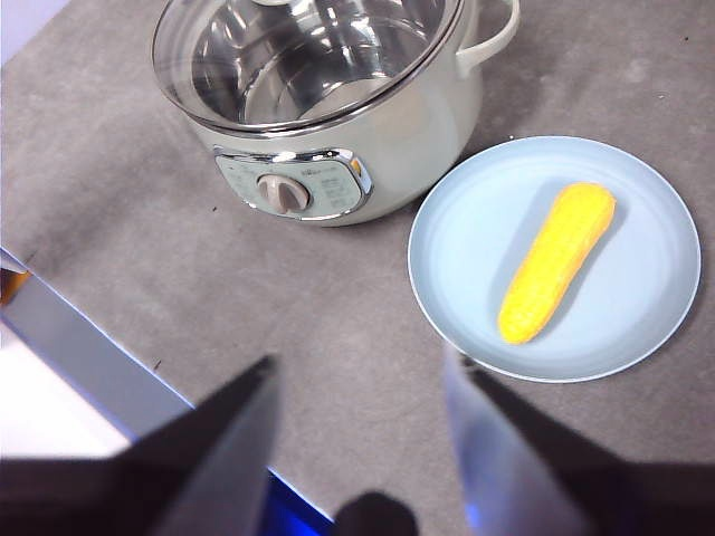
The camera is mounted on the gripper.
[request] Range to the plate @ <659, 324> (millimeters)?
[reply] 336 mm
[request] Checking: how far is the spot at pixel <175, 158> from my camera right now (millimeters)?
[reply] 542 mm
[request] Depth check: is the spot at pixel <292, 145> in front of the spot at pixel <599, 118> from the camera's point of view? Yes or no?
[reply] yes
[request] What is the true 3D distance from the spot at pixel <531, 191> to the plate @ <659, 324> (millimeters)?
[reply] 139 mm
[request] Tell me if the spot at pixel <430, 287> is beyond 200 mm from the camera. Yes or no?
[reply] yes
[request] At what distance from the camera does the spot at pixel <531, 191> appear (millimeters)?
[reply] 412 mm
